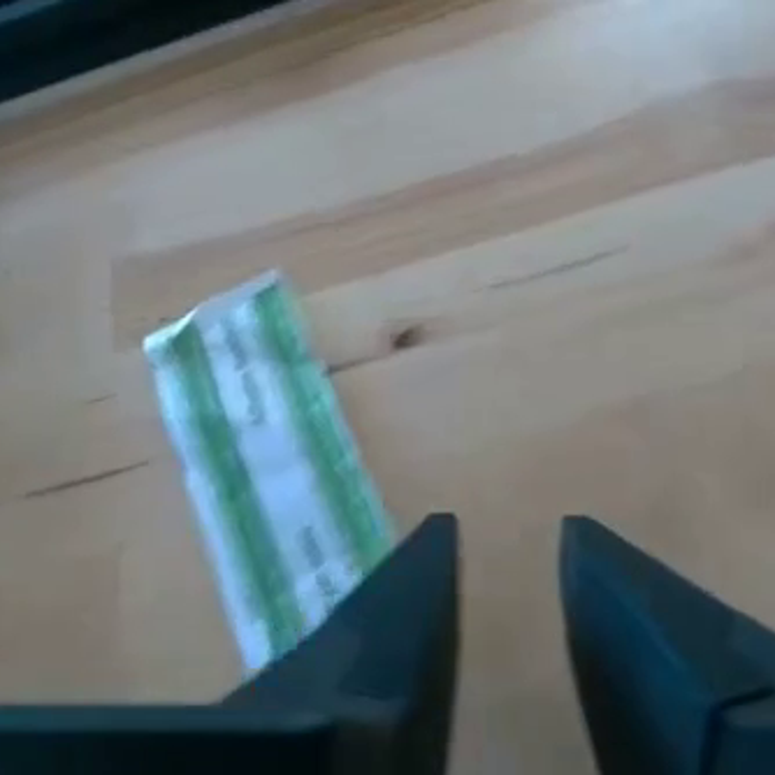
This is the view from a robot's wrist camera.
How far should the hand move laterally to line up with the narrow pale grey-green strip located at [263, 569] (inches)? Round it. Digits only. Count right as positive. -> -2
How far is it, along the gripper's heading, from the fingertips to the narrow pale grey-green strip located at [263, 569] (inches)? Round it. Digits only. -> 1
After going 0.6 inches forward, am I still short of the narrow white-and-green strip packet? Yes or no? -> Yes.
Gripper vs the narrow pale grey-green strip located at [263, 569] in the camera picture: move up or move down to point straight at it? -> down
